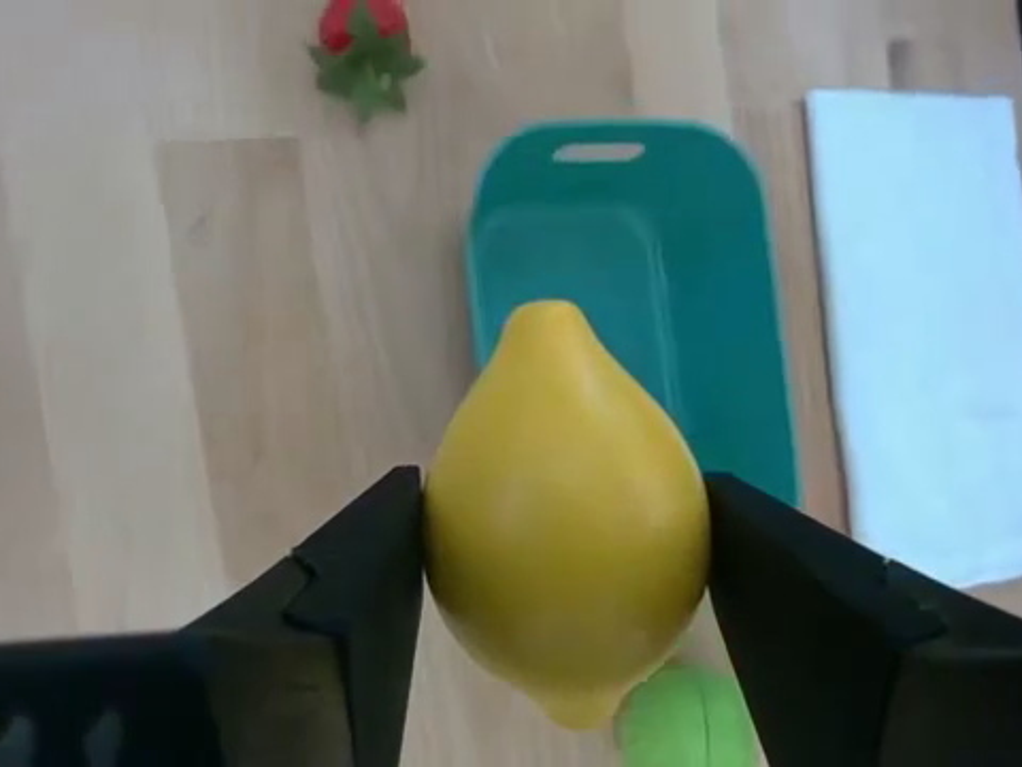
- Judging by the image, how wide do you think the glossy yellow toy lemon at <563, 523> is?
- 43mm
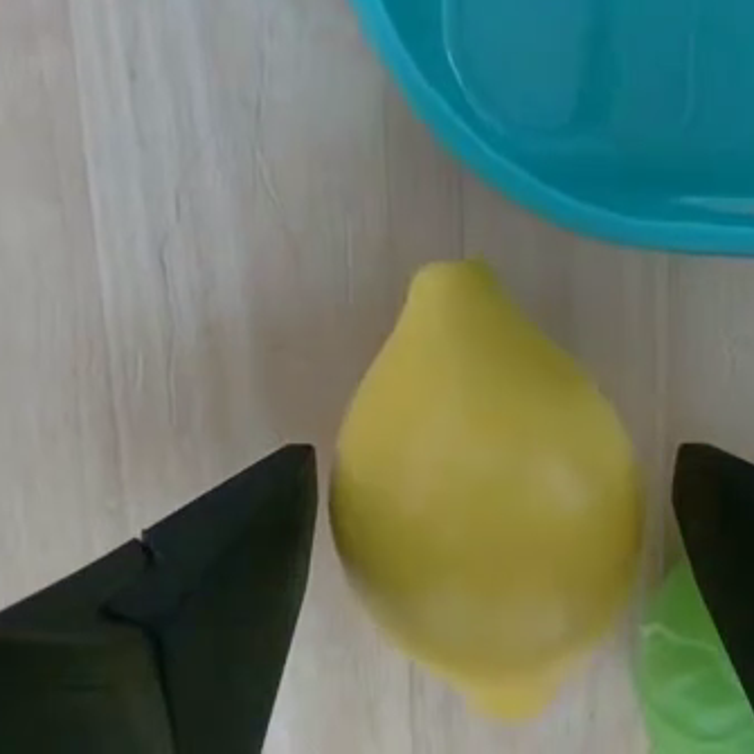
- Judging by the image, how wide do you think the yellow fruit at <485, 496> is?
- 52mm
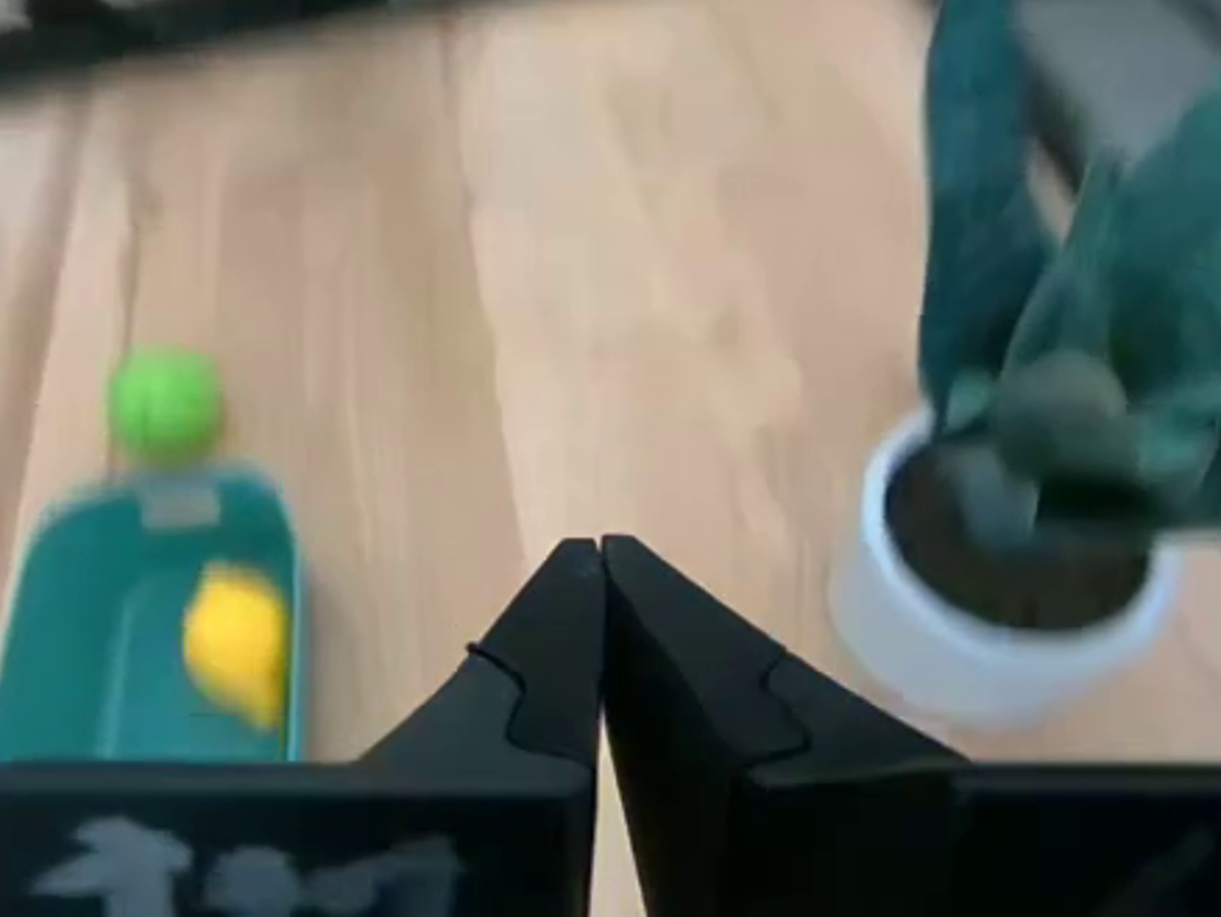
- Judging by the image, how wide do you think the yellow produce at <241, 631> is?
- 39mm
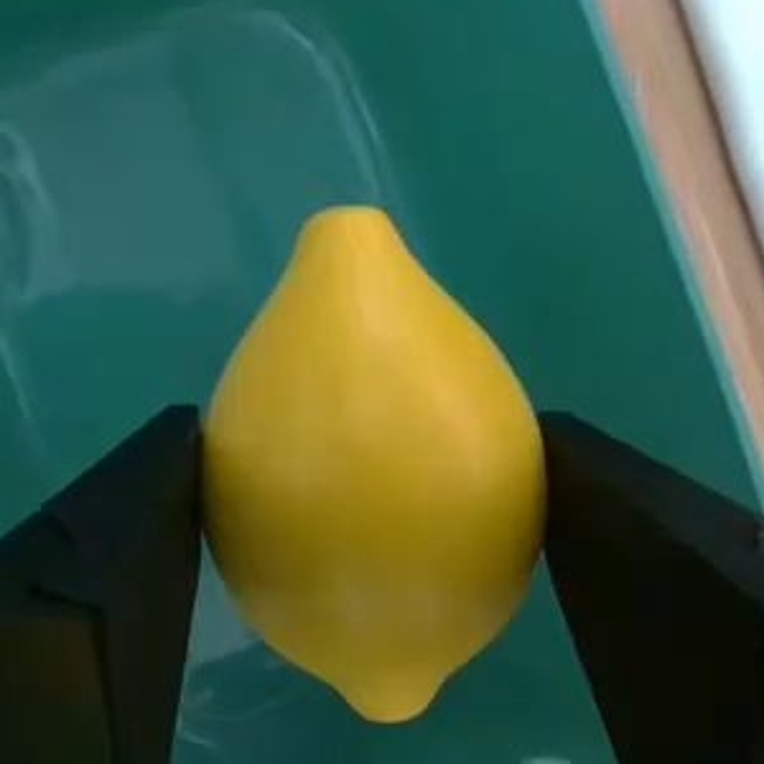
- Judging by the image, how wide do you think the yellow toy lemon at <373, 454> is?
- 46mm
